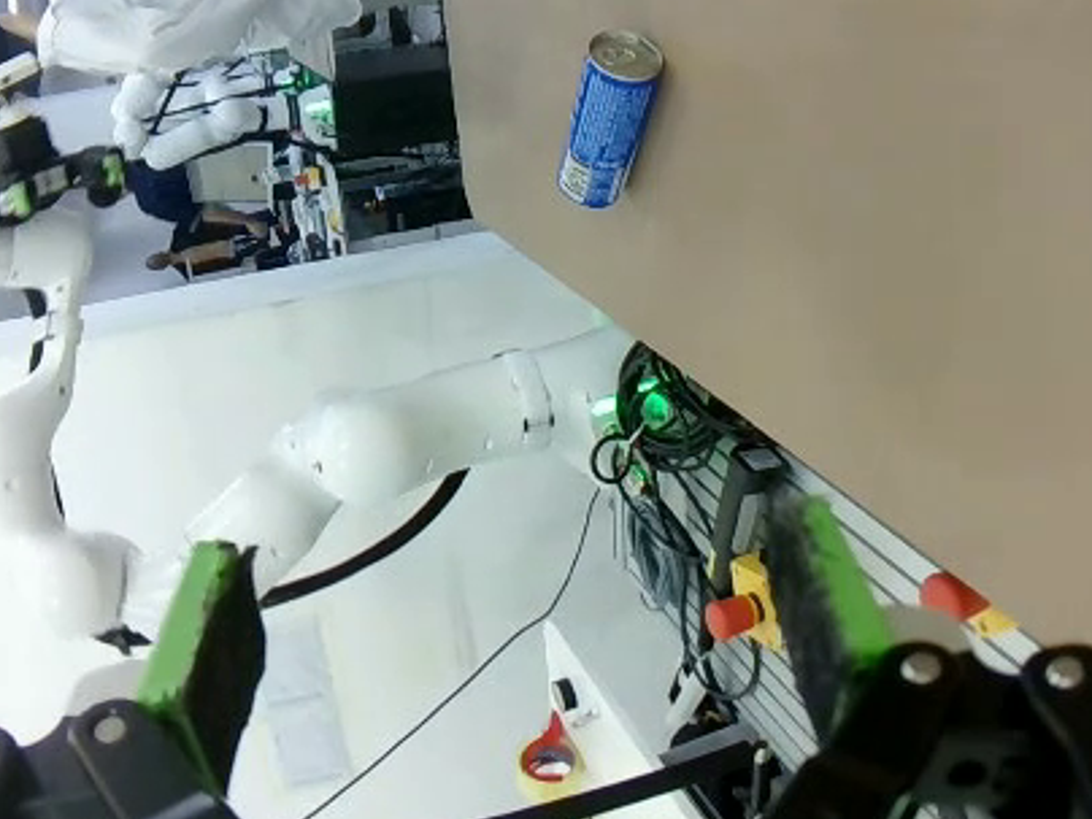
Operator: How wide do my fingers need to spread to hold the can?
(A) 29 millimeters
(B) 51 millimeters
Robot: (B)
